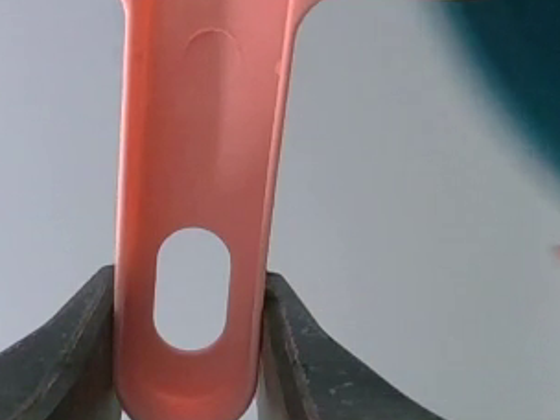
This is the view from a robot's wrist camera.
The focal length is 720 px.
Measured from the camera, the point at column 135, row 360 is 12.2 centimetres away.
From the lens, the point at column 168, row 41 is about 11.0 centimetres away.
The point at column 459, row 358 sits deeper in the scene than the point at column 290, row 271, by 8.3 centimetres.
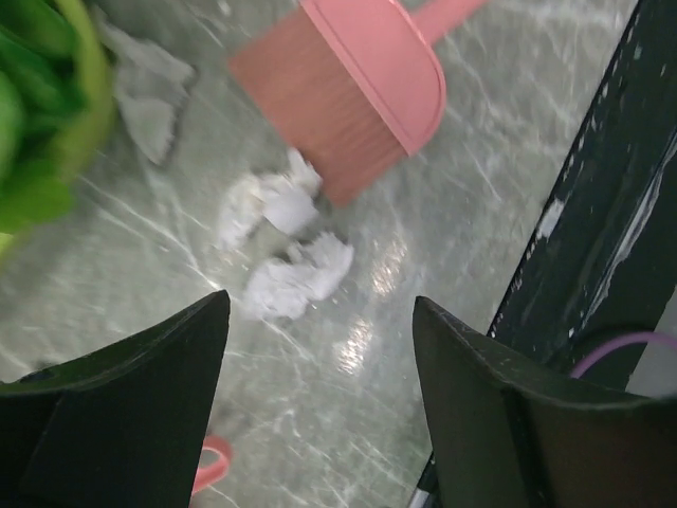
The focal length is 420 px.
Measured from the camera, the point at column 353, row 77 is 27.5 centimetres away.
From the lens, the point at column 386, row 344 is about 31.1 centimetres away.
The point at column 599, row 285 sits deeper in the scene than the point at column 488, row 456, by 23.4 centimetres.
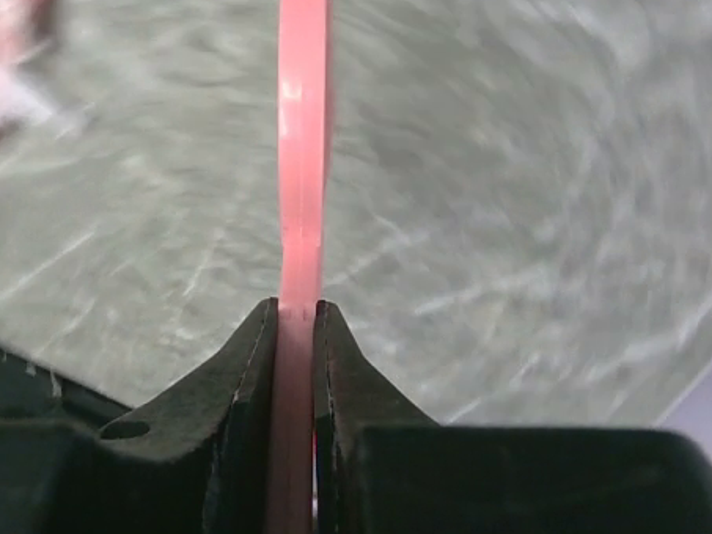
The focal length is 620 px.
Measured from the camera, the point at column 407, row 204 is 34.2 centimetres away.
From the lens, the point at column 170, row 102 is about 30.2 centimetres away.
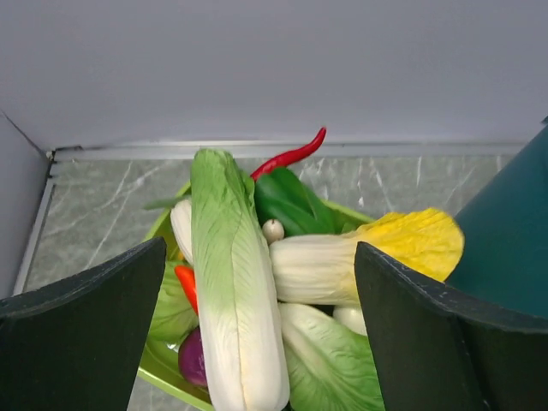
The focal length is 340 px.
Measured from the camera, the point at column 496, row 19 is 41.2 centimetres away.
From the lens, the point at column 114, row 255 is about 49.5 centimetres away.
